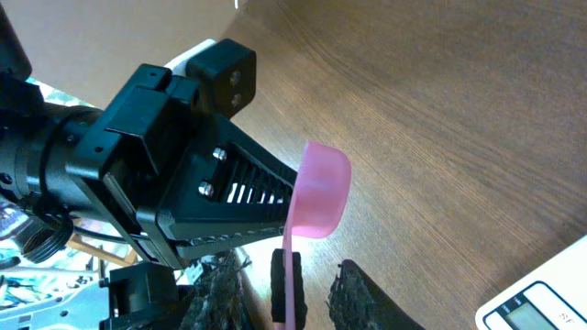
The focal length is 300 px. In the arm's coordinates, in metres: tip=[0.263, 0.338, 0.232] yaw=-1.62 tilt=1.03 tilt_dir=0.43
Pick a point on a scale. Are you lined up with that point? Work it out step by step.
Scale: at (541, 303)
Going straight down, the gripper lands at: (454, 292)
Error right in the image ≈ 0.060 m
Error up in the image ≈ -0.009 m
Image right, in the arm's axes = (cos(yaw), sin(yaw)) = (cos(-1.62), sin(-1.62)) = (-0.049, -0.999)
Image up, in the arm's axes = (-sin(yaw), cos(yaw)) = (0.999, -0.049)
Move = error right × image right + error up × image up = 0.060 × (-0.049, -0.999) + (-0.009) × (0.999, -0.049) = (-0.012, -0.059) m
New position = tip + move = (0.263, 0.338) + (-0.012, -0.059) = (0.251, 0.279) m
Length of the move = √((-0.012)² + (-0.059)²) = 0.060 m
Lined up (within 0.02 m)? 0.060 ≥ 0.02, so no
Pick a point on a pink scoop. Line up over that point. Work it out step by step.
Pink scoop: at (323, 181)
Going straight down, the gripper lands at: (454, 292)
Error right in the image ≈ -0.001 m
Error up in the image ≈ 0.039 m
Image right, in the arm's axes = (cos(yaw), sin(yaw)) = (cos(-1.62), sin(-1.62)) = (-0.049, -0.999)
Image up, in the arm's axes = (-sin(yaw), cos(yaw)) = (0.999, -0.049)
Move = error right × image right + error up × image up = -0.001 × (-0.049, -0.999) + 0.039 × (0.999, -0.049) = (0.039, -0.001) m
New position = tip + move = (0.263, 0.338) + (0.039, -0.001) = (0.302, 0.337) m
Length of the move = √(0.039² + (-0.001)²) = 0.039 m
Lined up to begin with (within 0.02 m)? 0.039 ≥ 0.02, so no
